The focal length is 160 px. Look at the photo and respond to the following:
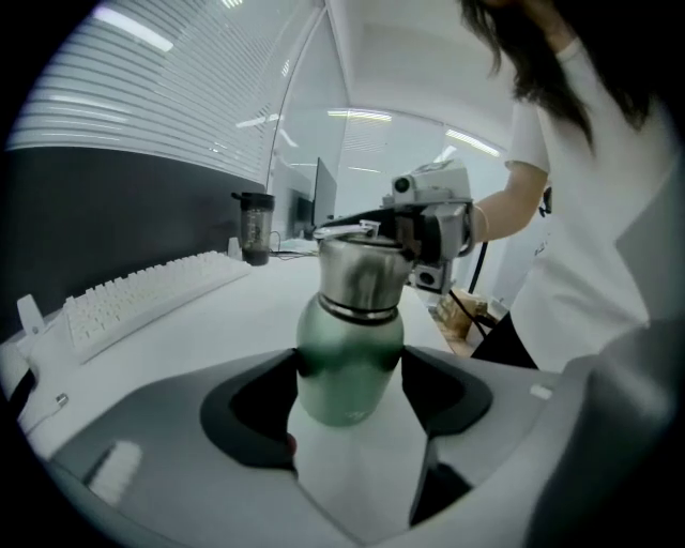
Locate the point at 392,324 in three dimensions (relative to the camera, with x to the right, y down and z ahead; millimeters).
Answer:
(30, 32, 95)

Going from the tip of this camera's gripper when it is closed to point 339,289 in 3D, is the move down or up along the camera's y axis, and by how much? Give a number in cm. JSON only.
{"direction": "up", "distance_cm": 4.4}

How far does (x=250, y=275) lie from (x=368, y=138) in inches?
77.88

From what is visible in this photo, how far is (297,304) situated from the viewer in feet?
0.874

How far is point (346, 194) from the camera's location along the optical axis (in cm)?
169.3

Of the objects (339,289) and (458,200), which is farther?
(458,200)

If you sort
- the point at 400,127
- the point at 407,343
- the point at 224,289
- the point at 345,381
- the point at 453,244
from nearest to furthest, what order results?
1. the point at 453,244
2. the point at 345,381
3. the point at 407,343
4. the point at 224,289
5. the point at 400,127

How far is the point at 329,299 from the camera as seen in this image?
94 millimetres

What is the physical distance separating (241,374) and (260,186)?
0.640 metres

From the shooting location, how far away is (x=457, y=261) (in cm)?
165.5

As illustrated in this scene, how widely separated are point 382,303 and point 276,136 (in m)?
0.805

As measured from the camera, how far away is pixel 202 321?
0.563 ft

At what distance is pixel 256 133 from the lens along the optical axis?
428mm

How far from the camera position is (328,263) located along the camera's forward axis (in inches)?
3.49

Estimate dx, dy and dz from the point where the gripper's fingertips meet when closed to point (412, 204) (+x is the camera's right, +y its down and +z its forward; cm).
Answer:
(6.5, -12.5, 4.5)

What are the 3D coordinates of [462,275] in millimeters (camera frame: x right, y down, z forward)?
(1440, 31, 1684)

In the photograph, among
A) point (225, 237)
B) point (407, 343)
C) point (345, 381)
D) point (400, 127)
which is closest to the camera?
point (345, 381)

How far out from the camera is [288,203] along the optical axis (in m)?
0.822

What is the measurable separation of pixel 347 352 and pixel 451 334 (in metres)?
1.898

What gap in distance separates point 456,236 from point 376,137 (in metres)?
2.093

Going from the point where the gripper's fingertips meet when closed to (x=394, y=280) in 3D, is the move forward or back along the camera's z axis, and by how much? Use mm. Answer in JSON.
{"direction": "back", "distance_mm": 24}

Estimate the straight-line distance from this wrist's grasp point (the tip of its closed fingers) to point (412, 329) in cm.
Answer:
16.9

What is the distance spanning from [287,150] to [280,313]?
0.813 meters

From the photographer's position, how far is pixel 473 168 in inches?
56.26

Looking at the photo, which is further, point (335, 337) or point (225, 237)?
point (225, 237)

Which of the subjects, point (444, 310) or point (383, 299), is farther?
point (444, 310)

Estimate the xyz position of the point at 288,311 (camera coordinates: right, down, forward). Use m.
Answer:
(-0.086, 0.061, 0.241)
